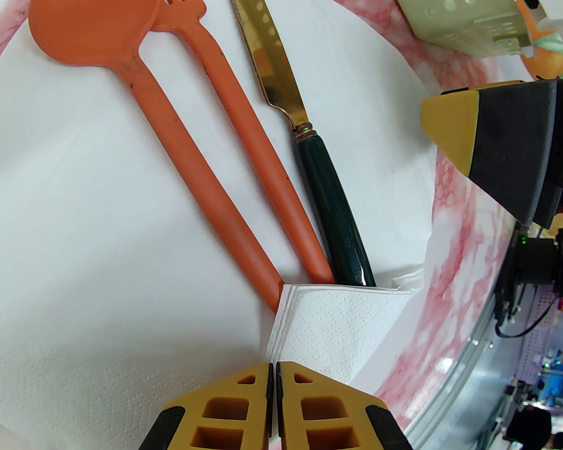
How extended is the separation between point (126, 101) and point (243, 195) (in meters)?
0.045

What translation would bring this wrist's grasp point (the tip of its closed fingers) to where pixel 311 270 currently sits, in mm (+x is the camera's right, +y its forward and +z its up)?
(17, 5, 31)

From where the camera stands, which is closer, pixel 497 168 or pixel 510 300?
pixel 497 168

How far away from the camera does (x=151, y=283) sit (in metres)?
0.074

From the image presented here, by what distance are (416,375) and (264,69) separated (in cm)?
18.5

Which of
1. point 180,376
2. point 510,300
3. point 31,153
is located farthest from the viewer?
point 510,300

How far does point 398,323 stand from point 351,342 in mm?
52

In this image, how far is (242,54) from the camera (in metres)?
0.085

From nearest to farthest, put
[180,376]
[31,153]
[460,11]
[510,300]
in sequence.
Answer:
[31,153]
[180,376]
[460,11]
[510,300]

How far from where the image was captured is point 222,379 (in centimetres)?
7.5

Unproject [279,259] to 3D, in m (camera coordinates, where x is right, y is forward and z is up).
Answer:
(0.002, 0.094, -0.010)

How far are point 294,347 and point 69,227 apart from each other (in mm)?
76

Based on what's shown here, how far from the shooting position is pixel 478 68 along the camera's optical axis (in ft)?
0.775

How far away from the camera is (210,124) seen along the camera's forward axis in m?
0.081

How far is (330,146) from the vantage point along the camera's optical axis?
106 mm

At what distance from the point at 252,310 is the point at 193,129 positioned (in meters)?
0.057

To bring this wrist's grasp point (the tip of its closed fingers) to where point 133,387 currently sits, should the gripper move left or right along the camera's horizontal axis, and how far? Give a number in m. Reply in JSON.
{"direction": "left", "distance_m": 0.036}

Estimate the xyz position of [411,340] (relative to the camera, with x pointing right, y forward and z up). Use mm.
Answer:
(76, 144, -64)

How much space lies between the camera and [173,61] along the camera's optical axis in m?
0.073

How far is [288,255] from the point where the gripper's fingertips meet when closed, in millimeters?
38

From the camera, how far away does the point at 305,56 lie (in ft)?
0.326

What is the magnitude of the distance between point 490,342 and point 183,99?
1.238ft

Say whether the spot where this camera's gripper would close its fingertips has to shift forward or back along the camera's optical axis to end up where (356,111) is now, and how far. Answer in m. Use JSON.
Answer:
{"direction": "forward", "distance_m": 0.022}

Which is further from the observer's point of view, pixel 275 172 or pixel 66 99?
pixel 275 172

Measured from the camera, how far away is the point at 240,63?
0.279ft

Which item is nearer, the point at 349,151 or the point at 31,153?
the point at 31,153

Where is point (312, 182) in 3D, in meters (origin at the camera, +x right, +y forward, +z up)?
(0.012, 0.095, 0.014)
